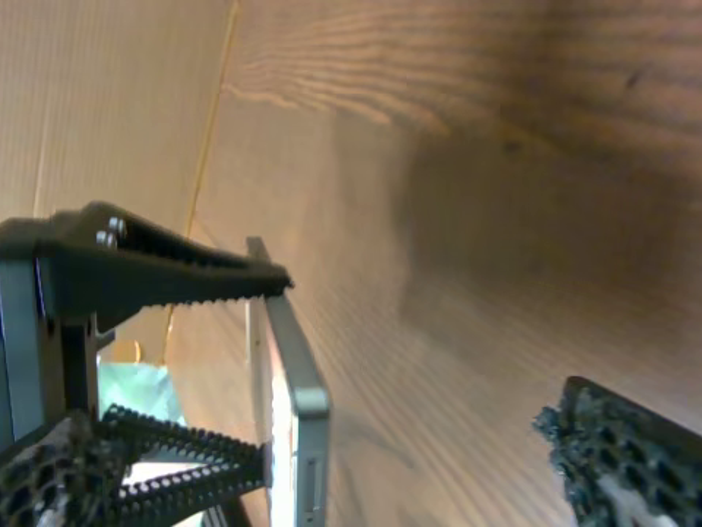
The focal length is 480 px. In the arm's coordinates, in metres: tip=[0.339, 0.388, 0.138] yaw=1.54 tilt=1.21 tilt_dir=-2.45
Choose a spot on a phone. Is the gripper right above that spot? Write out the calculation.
Phone: pixel (291, 394)
Going straight down, the gripper lands at: (670, 436)
Gap right in the image ~ -0.014 m
Gap up in the image ~ 0.009 m
Image right, in the arm's axes = (cos(yaw), sin(yaw)) = (cos(1.54), sin(1.54)) = (0.031, 1.000)
Image up, in the arm's axes = (-sin(yaw), cos(yaw)) = (-1.000, 0.031)
Move = gap right * image right + gap up * image up = -0.014 * (0.031, 1.000) + 0.009 * (-1.000, 0.031) = (-0.009, -0.014) m
Goal = tip + move = (0.339, 0.388) + (-0.009, -0.014) = (0.330, 0.374) m
Length of the move = sqrt((-0.009)**2 + (-0.014)**2) = 0.017 m
Lined up (within 0.02 m)? 0.017 < 0.02, so yes
